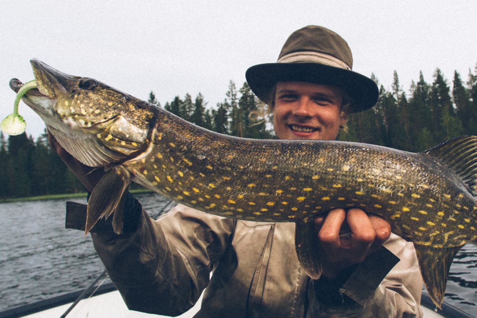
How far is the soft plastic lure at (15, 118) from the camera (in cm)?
45.5
